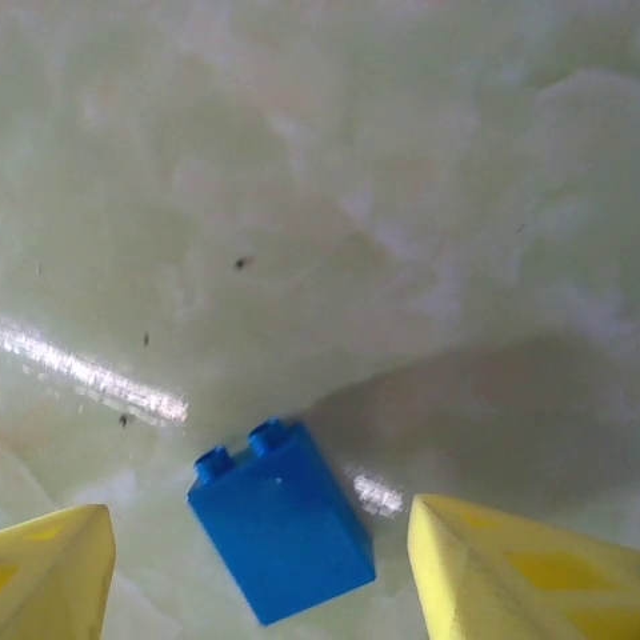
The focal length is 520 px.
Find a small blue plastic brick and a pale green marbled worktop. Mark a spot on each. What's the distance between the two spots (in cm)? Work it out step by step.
Small blue plastic brick: at (282, 542), depth: about 12.3 cm
Pale green marbled worktop: at (220, 199), depth: about 13.0 cm
Gap across the image: about 8.4 cm
Depth gap = 13.0 - 12.3 = 0.7 cm
Total distance = sqrt(gap across the image^2 + depth gap^2) = sqrt(8.4^2 + 0.7^2) = 8.4 cm
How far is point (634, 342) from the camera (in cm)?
11.8
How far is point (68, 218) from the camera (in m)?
0.14
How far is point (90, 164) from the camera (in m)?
0.14
